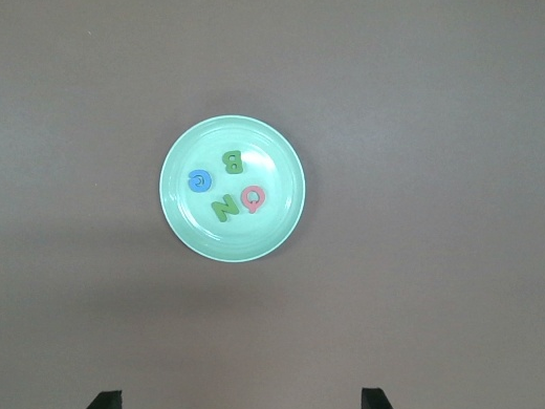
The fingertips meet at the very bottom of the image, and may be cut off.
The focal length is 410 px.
**Suppose you drive the end effector forward by 7 in. Would you still come up short of the green plate at (194, 232)? Write 1 for yes and 0 for no.**
1

**how much do we shift the wrist sideways to center the fingers on the green plate at (194, 232)**
3.6 in to the left.

